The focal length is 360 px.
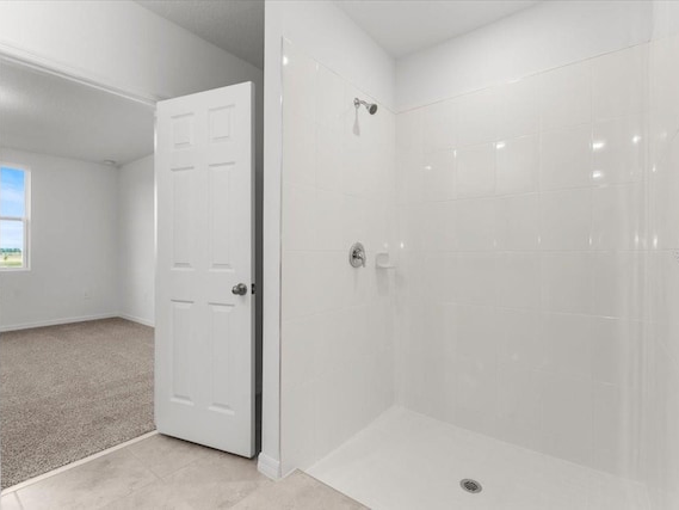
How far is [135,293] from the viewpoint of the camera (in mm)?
6084

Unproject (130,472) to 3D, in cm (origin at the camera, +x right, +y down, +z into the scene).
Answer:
(-105, 110, 186)

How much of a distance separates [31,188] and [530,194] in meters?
6.73

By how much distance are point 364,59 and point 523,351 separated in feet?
6.59

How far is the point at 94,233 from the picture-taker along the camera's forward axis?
620 cm

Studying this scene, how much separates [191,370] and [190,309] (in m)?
0.35

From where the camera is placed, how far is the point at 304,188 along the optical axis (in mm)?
1880

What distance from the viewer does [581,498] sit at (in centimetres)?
161

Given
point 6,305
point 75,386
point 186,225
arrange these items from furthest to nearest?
1. point 6,305
2. point 75,386
3. point 186,225

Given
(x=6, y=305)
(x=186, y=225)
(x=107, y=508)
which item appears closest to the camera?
(x=107, y=508)

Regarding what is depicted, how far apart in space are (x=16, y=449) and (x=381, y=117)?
2.91 metres

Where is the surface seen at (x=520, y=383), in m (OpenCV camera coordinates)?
(1.04, 0.74, 2.03)

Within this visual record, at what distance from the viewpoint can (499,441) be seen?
209cm

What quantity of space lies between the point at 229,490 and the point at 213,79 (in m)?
2.62

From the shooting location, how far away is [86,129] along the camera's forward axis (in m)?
4.62

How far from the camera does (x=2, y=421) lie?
2.44 metres

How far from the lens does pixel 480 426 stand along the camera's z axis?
7.14ft

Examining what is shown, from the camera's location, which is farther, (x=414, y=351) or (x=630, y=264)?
(x=414, y=351)

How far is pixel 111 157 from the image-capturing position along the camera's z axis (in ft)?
19.2

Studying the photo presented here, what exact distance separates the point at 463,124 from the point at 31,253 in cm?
641

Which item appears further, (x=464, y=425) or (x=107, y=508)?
(x=464, y=425)

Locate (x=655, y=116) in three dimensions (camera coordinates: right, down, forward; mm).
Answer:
(1034, -452, 1139)

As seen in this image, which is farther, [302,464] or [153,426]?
[153,426]
